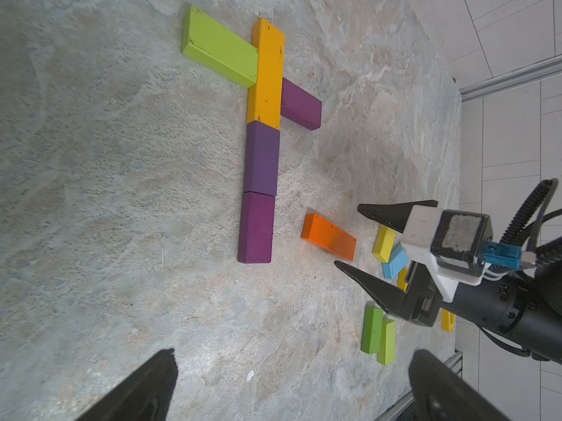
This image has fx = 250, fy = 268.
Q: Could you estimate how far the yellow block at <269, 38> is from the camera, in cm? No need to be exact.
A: 23 centimetres.
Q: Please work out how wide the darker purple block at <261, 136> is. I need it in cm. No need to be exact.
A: 3 centimetres.
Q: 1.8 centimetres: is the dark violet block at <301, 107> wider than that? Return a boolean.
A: True
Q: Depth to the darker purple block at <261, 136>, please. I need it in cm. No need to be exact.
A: 22 centimetres.
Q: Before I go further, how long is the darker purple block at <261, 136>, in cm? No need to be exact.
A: 6 centimetres.
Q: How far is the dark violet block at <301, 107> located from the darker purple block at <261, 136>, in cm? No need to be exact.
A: 6 centimetres.
